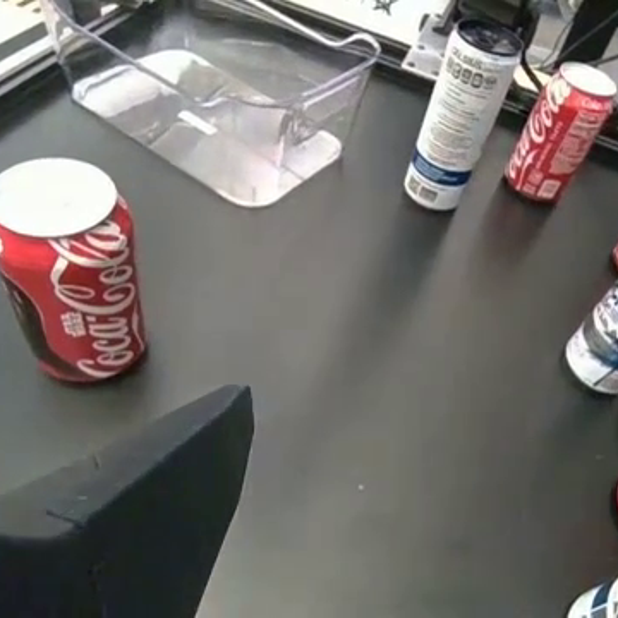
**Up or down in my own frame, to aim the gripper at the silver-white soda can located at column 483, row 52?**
up

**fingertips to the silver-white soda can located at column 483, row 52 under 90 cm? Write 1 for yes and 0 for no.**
1

